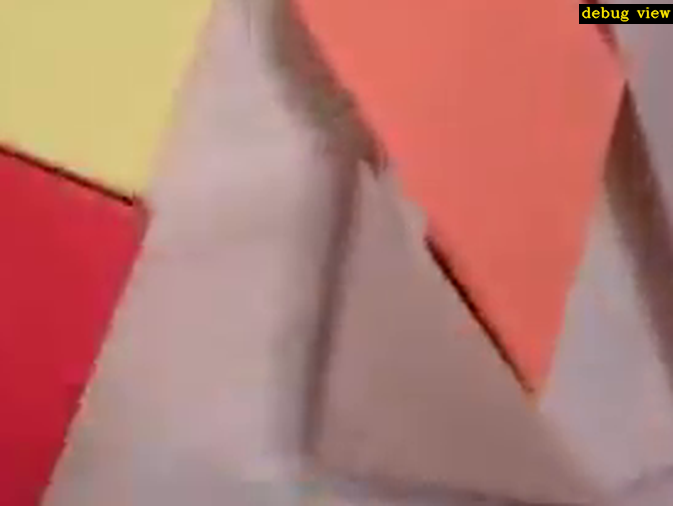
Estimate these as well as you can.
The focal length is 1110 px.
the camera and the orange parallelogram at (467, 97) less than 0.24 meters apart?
Yes
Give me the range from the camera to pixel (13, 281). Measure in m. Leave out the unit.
0.114
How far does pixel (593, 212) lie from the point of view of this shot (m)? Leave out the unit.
0.120
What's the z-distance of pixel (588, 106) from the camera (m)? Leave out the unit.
0.116
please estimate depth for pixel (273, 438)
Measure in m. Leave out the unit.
0.124
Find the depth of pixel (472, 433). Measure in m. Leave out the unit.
0.122
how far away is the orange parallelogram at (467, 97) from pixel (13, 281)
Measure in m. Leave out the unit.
0.050
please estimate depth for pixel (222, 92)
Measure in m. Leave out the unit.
0.115
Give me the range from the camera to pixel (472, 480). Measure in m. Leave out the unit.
0.123
